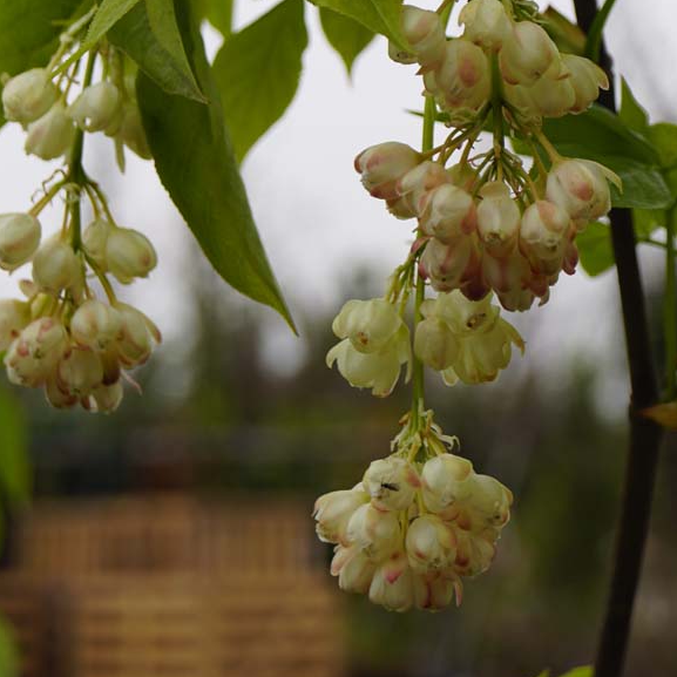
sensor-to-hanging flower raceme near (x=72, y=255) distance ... 0.554 m
